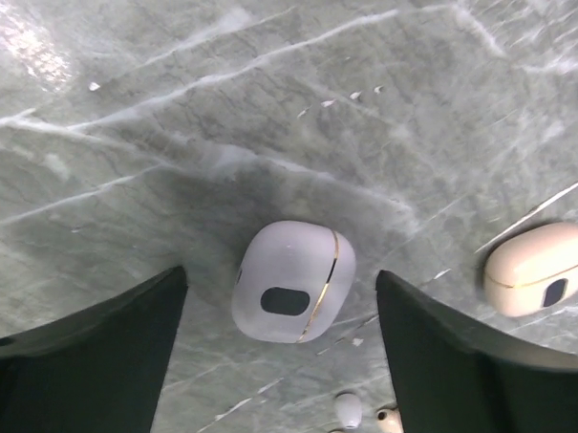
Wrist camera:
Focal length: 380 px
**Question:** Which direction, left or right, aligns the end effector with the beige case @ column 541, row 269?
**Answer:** Right.

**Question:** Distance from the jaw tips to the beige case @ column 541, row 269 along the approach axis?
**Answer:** 17 mm.

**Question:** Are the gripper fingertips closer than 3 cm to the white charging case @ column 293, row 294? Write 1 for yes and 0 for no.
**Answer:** 1

